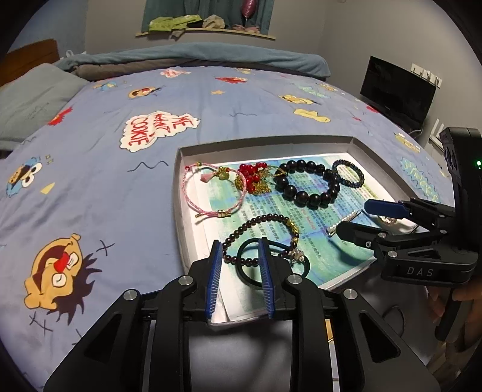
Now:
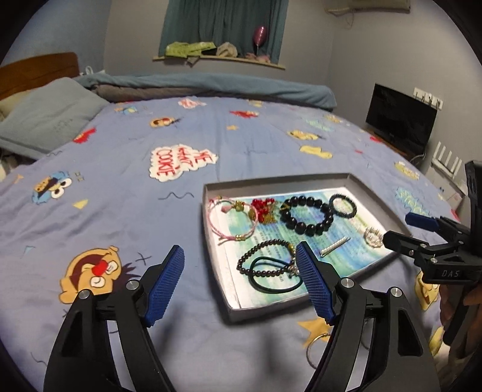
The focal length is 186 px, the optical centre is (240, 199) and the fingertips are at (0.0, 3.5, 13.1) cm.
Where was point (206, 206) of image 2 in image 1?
[180, 175]
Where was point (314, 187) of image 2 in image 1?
[312, 151]
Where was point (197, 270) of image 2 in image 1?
[168, 259]
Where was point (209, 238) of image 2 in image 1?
[182, 217]
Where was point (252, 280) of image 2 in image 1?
[240, 272]
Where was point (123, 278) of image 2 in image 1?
[82, 274]
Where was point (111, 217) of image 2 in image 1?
[76, 199]
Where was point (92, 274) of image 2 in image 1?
[54, 271]
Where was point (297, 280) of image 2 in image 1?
[301, 270]
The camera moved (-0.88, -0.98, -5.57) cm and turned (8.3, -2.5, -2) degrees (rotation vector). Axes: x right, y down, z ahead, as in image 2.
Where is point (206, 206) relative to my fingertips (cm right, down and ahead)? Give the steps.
In image 1: (180, 175)
Lens distortion: too large to triangulate
Estimated depth ≈ 25.1 cm
Right of the camera = (x − centre x) × depth ÷ focal length = (206 − 240) × 25.1 ÷ 186 = -4.6 cm
Down from the camera = (y − centre y) × depth ÷ focal length = (206 − 199) × 25.1 ÷ 186 = 0.9 cm
Offset = (right, down, depth) − fingertips = (-4.6, 0.9, 25.1) − (0.0, 3.5, 13.1) = (-4.6, -2.6, 12.0) cm
If I closed now, would that point be between the fingertips? no
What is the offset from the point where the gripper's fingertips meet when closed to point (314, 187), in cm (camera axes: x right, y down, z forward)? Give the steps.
In image 1: (312, 151)
Lens distortion: small
Corrected for the turn = (312, 151) rotated by (-8.3, 2.5, 2) degrees = (321, 181)
Shift in x = 321 − 314 = 7 px, too small to triangulate
Estimated depth ≈ 32.8 cm
Right of the camera ≈ 13.7 cm
Down from the camera ≈ -2.2 cm
Offset = (right, down, depth) − fingertips = (13.7, -2.2, 32.8) − (0.0, 3.5, 13.1) = (13.7, -5.7, 19.7) cm
If I closed now, would that point be between the fingertips? no
